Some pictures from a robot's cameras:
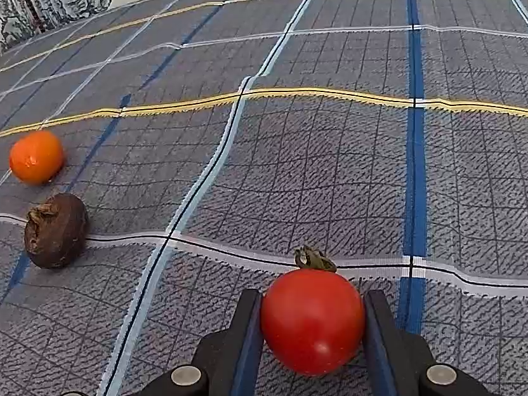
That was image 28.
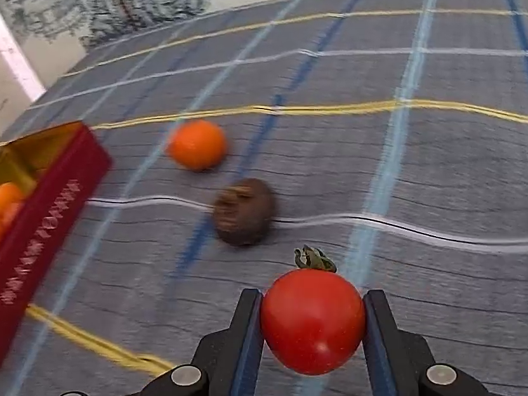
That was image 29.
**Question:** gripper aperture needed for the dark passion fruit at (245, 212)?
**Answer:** 39 millimeters

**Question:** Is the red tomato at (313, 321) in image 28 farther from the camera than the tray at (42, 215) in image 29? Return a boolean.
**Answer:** false

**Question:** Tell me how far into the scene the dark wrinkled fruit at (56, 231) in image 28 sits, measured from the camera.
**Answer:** 165 millimeters

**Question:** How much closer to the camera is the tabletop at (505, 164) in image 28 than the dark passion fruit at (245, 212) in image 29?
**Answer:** 45 millimeters

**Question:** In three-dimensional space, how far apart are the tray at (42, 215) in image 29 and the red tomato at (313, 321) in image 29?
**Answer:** 262 millimeters

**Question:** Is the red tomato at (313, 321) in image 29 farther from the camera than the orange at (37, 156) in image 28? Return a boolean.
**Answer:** false

